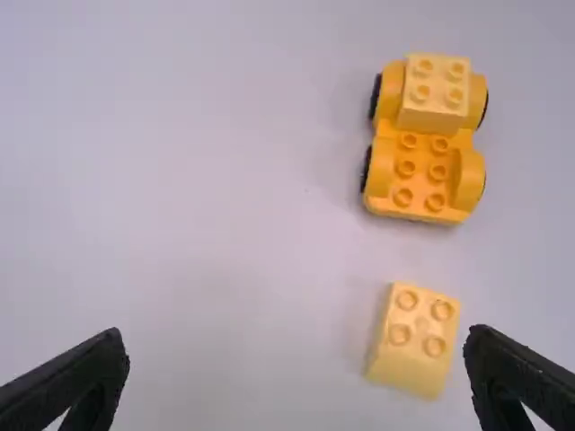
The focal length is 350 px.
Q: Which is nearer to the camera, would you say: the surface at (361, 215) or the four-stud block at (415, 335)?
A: The four-stud block at (415, 335), I think.
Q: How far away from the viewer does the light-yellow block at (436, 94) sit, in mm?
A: I'd say 173 mm.
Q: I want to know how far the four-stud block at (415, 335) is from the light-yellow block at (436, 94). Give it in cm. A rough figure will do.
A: Best guess: 12 cm.
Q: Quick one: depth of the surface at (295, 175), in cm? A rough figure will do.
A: Somewhere near 21 cm.
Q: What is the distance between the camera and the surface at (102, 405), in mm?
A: About 83 mm.
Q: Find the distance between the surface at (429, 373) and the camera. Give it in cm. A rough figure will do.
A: Maybe 15 cm.
